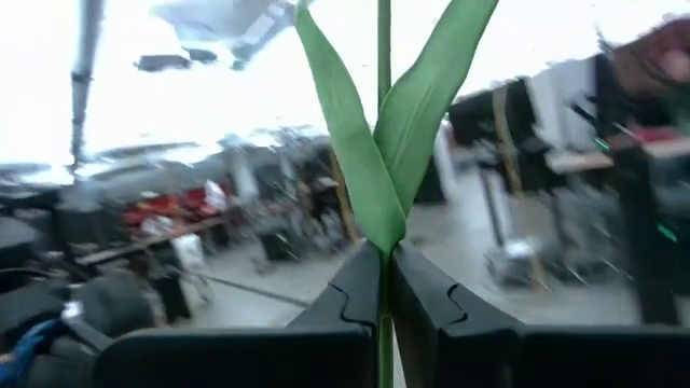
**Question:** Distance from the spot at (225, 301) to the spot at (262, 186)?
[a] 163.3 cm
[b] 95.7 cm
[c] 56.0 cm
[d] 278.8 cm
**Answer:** [a]

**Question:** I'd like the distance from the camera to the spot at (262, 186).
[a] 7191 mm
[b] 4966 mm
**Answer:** [b]

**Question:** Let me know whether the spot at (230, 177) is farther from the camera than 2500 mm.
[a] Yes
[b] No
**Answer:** [a]

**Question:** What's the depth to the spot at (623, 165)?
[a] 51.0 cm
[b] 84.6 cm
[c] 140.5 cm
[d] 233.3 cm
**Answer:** [c]

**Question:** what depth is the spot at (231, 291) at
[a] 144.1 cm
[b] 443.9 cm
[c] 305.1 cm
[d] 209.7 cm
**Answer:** [b]

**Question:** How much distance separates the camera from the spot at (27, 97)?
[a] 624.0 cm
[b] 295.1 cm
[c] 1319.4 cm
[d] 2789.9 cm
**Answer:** [b]

